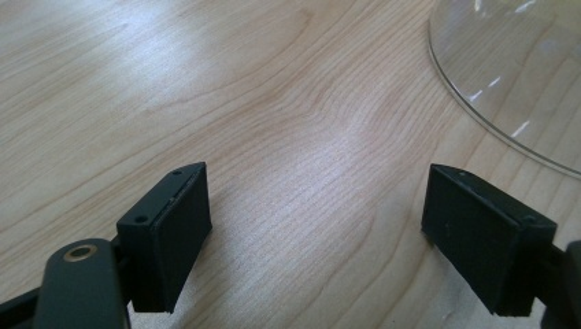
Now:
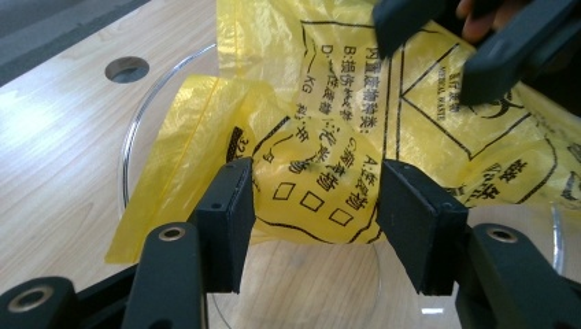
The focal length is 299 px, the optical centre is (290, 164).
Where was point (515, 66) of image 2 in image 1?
moved
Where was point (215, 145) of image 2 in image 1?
out of view
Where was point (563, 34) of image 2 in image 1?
moved
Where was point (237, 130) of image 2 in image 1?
out of view
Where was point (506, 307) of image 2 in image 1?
on the gripper
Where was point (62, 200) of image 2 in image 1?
out of view
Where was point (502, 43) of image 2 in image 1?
moved
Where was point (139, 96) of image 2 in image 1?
out of view
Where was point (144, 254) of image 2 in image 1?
on the gripper
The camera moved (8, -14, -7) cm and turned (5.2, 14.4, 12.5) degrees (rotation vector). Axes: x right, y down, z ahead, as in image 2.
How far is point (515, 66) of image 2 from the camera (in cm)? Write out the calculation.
Same point in image 1: it moved, so can't triangulate
Depth: about 10.5 cm
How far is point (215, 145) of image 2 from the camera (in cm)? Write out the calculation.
Same point in image 1: out of view, so can't triangulate
Depth: about 12.0 cm
